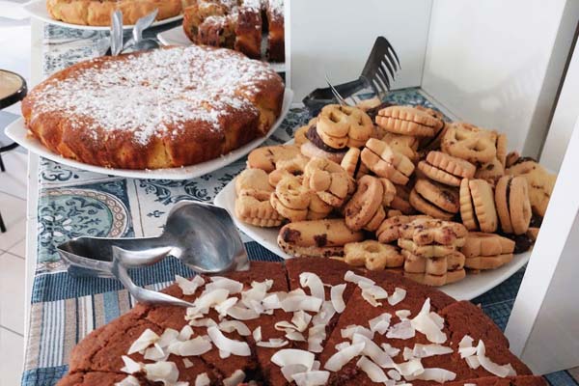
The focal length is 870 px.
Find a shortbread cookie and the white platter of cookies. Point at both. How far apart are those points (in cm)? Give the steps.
Shortbread cookie: pixel (317, 237), depth ~ 74.2 cm
White platter of cookies: pixel (395, 197), depth ~ 76.9 cm
Gap across the image ~ 7.8 cm
Depth gap = 76.9 - 74.2 = 2.7 cm
Straight-line distance = sqrt(gap across the image**2 + depth gap**2) = sqrt(7.8**2 + 2.7**2) = 8.3 cm
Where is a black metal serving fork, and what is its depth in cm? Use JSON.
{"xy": [366, 80], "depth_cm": 99.0}
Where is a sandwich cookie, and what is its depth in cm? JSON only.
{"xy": [408, 122], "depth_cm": 79.0}
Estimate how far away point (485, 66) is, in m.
0.982
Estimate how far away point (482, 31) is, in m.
0.975
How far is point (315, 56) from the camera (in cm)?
107.5
